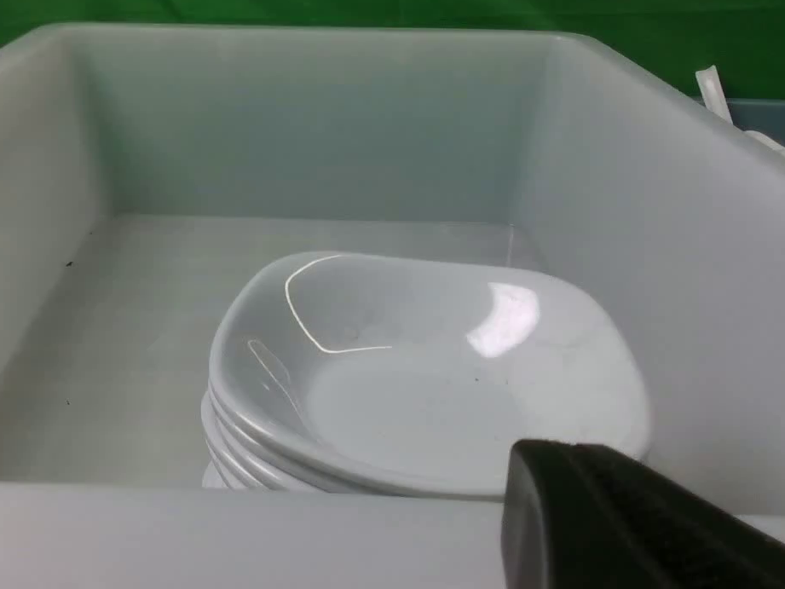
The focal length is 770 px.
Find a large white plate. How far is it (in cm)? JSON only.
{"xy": [395, 364], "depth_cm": 27.1}
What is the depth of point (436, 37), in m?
0.576
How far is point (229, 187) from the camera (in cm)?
64.1
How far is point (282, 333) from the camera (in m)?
0.266
